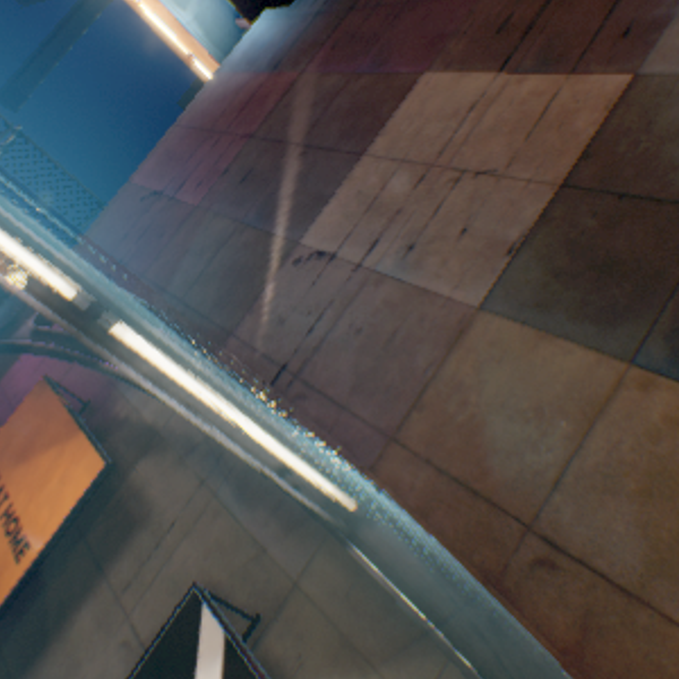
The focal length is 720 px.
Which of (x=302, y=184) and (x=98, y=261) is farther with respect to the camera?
(x=98, y=261)

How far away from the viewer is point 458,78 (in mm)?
9479

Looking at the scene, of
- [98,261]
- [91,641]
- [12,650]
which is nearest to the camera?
[91,641]

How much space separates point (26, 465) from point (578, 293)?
657 centimetres

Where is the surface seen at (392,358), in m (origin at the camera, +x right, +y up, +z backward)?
(0.47, -0.13, -7.68)

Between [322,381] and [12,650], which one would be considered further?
[12,650]

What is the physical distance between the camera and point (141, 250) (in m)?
12.1

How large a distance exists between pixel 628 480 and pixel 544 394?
927mm

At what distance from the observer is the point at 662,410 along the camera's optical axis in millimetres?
6013

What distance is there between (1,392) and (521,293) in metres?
9.23

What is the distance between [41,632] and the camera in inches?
335

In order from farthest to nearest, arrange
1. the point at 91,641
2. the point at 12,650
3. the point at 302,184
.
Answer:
the point at 302,184, the point at 12,650, the point at 91,641

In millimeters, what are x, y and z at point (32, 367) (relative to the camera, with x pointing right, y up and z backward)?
(-5303, -507, -12098)

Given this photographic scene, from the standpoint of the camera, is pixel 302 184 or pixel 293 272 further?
pixel 302 184

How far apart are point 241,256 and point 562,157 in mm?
4435

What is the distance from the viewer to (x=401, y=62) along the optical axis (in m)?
10.5

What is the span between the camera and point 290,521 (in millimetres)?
7360

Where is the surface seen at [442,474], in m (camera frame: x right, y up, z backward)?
(0.79, -1.05, -6.73)

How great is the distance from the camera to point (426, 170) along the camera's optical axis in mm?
8873

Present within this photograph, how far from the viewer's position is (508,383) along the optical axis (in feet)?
22.4

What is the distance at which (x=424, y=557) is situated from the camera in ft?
15.3

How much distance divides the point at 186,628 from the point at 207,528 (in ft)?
5.62

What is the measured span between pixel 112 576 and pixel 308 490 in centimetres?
470
